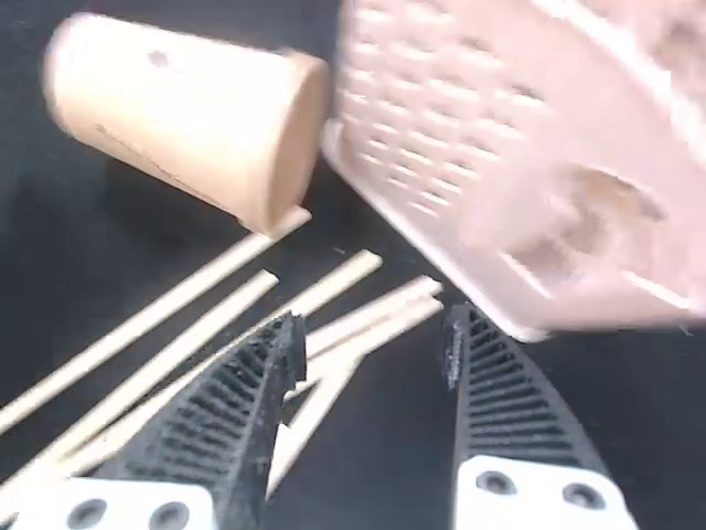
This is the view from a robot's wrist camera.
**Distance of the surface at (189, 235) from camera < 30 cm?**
yes

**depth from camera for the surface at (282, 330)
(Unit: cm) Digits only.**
12.4

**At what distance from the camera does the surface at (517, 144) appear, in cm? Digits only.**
14.5

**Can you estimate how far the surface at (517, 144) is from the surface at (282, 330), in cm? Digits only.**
8.5

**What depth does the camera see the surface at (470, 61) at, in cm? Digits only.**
13.3

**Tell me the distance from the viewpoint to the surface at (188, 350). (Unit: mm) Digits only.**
219

